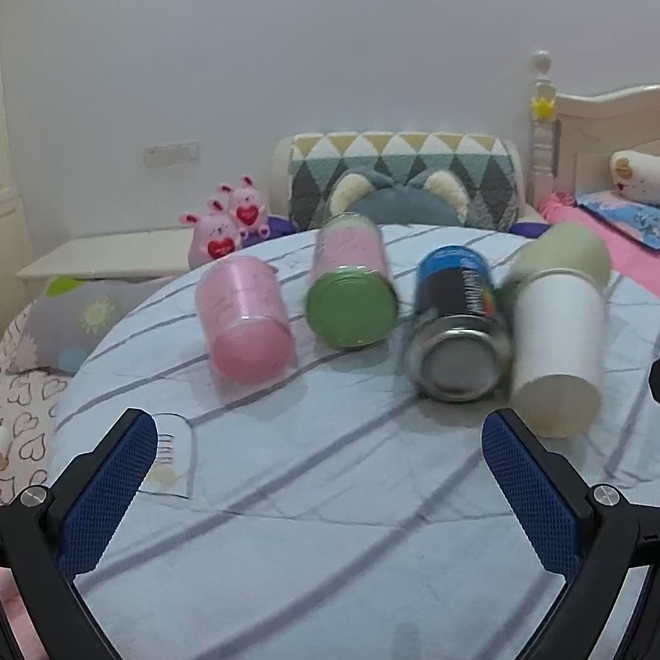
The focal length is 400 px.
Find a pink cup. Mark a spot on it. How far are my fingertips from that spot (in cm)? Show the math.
Where the fingertips would meet: at (316, 400), depth: about 13.1 cm
Pink cup: at (245, 318), depth: about 23.5 cm
Forward = object depth - fingertip depth = 23.5 - 13.1 = 10.4 cm
Right of the fingertips: about -4.2 cm
Down from the fingertips: about -2.2 cm
Total distance = sqrt(forward^2 + right^2 + down^2) = sqrt(10.4^2 + (-4.2)^2 + (-2.2)^2) = 11.4 cm
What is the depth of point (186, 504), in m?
0.17
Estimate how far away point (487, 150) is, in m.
1.02
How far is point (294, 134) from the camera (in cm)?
122.8
